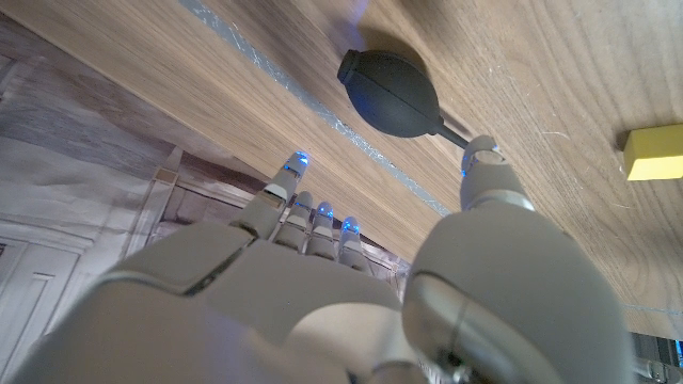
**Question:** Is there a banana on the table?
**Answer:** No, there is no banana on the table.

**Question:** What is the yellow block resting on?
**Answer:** The wooden tabletop.

**Question:** Quick one: depth of the air blower near (397, 92)? I need it in cm. Number only.
**Answer:** 17

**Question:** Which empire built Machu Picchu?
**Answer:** The Inca Empire built Machu Picchu.

**Question:** In terms of distance from the camera, does the spot at (229, 109) exceed the spot at (568, 54)? (yes/no)
**Answer:** yes

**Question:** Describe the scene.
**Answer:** A grey robotic hand with blue lights on its fingertips reaches over a wooden table. On the table are a black rubber bulb with a nozzle and a yellow block, and a shiny greyish strip runs across the wood. A pale wall with panelling is visible off to the side.

